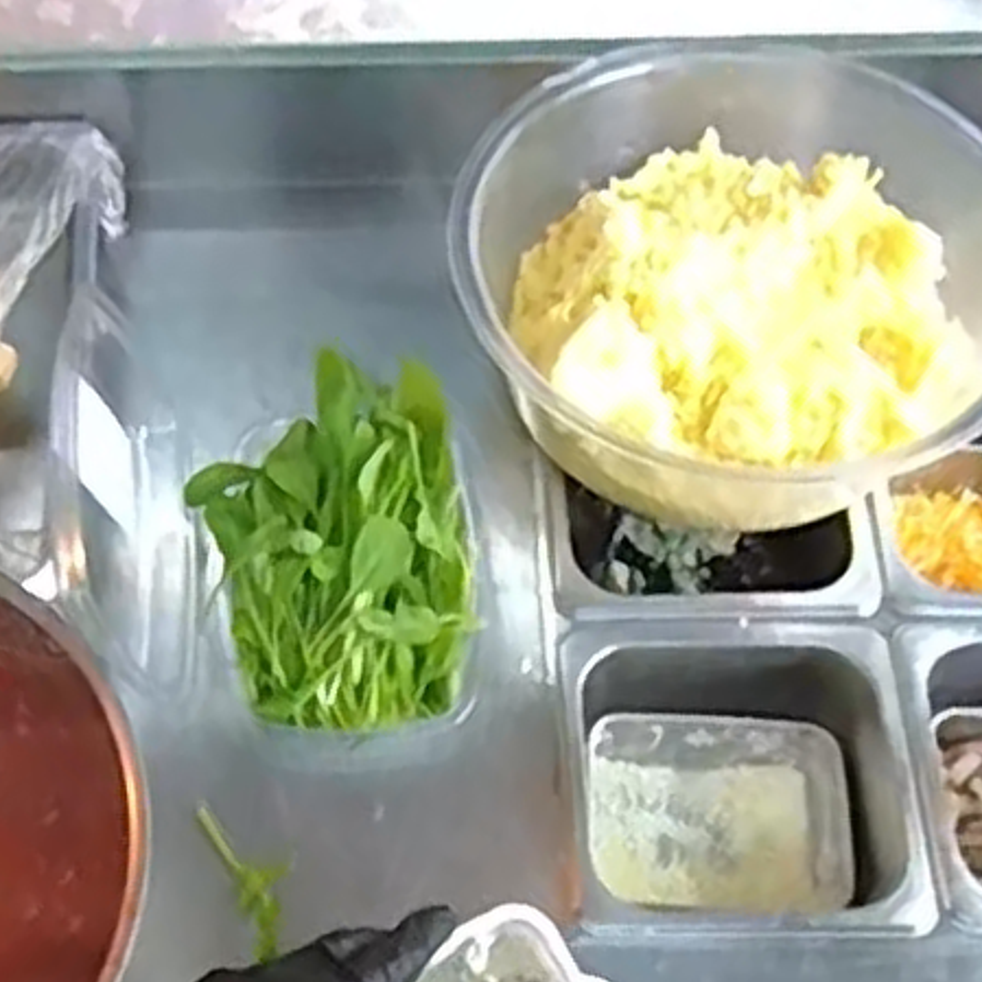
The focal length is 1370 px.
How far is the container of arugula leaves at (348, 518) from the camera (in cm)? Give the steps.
Opposite edges: (328, 348), (328, 731)
Physical span: about 19.8 cm
Span in pixels = 731 - 348 = 383 px
Depth = focal length * physical span / span in pixels = 1370 * 19.8 / 383 = 70.8 cm
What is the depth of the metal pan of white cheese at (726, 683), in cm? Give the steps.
Opposite edges: (578, 777), (914, 777)
Physical span: about 17.8 cm
Span in pixels = 914 - 578 = 336 px
Depth = focal length * physical span / span in pixels = 1370 * 17.8 / 336 = 72.6 cm
